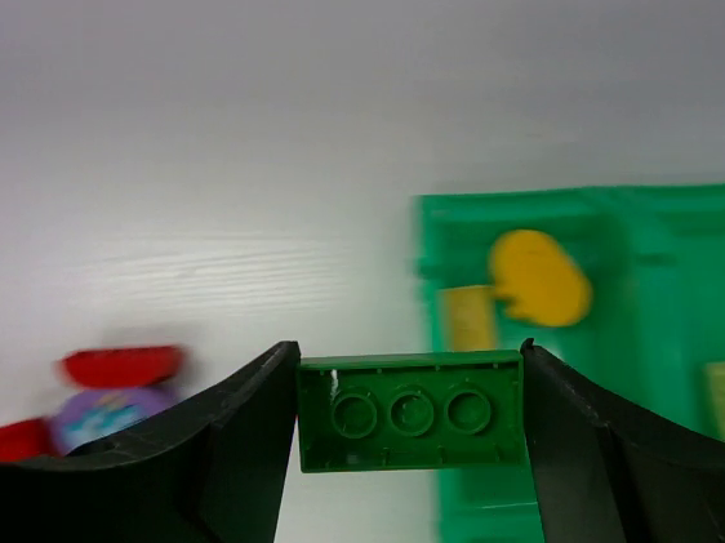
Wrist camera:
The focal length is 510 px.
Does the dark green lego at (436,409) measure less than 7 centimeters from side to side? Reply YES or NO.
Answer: YES
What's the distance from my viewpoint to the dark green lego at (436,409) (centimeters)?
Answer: about 13.6 centimeters
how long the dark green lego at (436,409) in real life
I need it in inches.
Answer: about 2.3 inches
